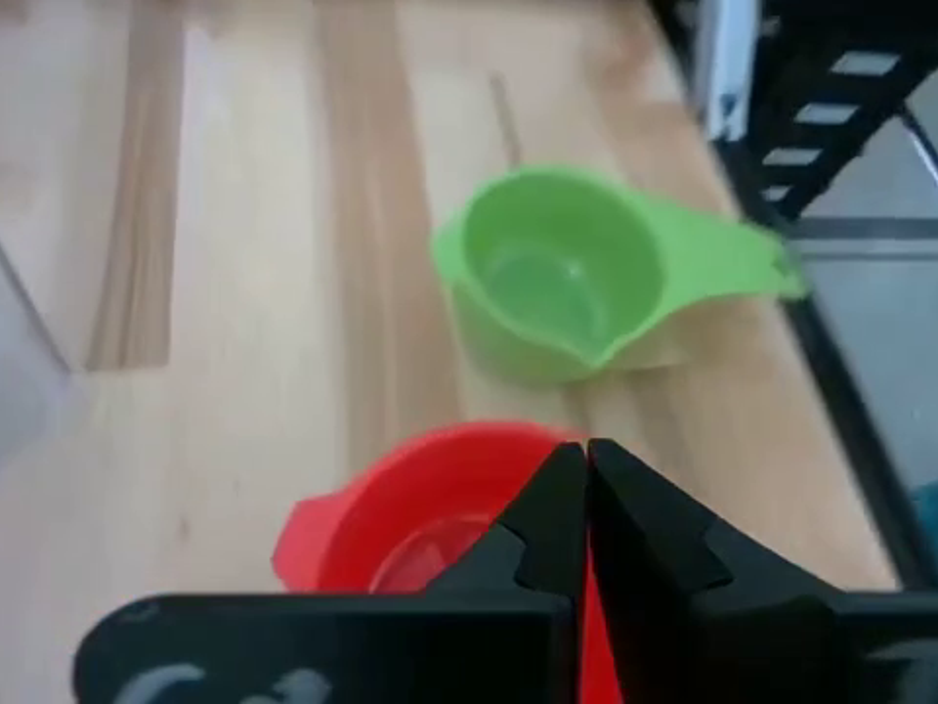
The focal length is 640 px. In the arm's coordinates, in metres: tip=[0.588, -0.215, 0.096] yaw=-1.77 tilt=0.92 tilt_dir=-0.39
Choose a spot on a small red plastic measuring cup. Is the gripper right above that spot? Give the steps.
Small red plastic measuring cup: at (407, 527)
Spot straight below the gripper: (485, 585)
Gap right in the image ~ -0.026 m
Gap up in the image ~ 0.006 m
Image right, in the arm's axes = (cos(yaw), sin(yaw)) = (cos(-1.77), sin(-1.77)) = (-0.198, -0.980)
Image up, in the arm's axes = (-sin(yaw), cos(yaw)) = (0.980, -0.198)
Move = gap right * image right + gap up * image up = -0.026 * (-0.198, -0.980) + 0.006 * (0.980, -0.198) = (0.011, 0.024) m
New position = tip + move = (0.588, -0.215) + (0.011, 0.024) = (0.599, -0.191) m
Length of the move = sqrt(0.011**2 + 0.024**2) = 0.026 m
Lined up (within 0.02 m)? 0.026 >= 0.02, so no
